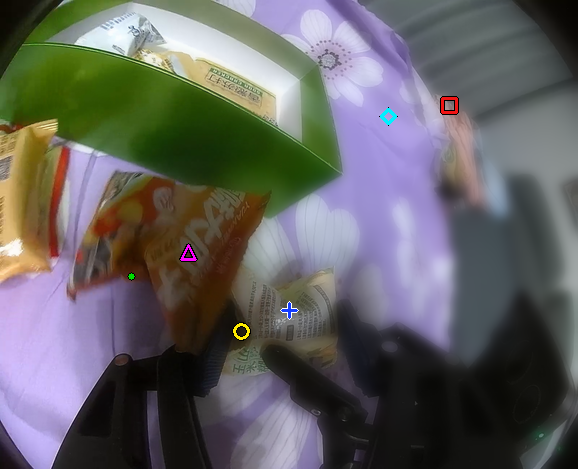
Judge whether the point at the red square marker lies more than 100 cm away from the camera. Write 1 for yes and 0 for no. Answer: 0
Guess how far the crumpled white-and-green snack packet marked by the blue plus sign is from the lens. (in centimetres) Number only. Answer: 10.5
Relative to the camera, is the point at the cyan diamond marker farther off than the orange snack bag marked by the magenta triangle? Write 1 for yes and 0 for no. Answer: 1
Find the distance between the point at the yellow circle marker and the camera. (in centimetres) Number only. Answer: 9.7
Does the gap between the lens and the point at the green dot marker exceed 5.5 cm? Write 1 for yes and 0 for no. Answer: 1
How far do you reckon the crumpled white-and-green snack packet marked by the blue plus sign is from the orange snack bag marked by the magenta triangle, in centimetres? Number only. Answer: 5.6
